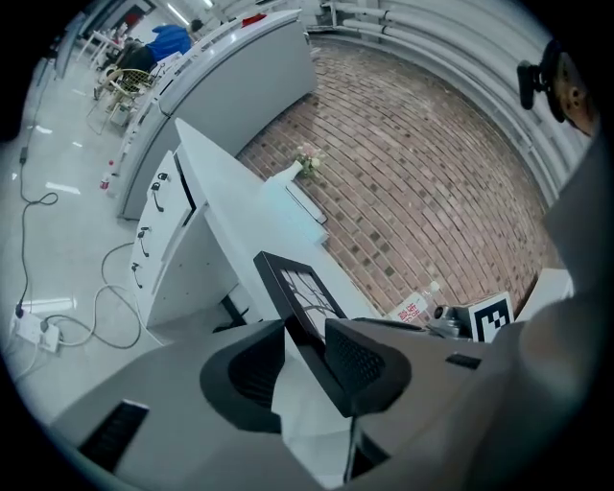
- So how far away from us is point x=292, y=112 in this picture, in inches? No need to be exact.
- About 33in.
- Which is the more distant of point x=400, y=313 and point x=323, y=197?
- Point x=323, y=197.
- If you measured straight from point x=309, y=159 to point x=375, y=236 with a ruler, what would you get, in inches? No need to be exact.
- About 20in.
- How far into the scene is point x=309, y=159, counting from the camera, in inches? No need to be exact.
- About 25in.
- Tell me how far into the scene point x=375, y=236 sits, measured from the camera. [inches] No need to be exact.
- About 27in.
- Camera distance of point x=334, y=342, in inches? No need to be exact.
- About 3in.
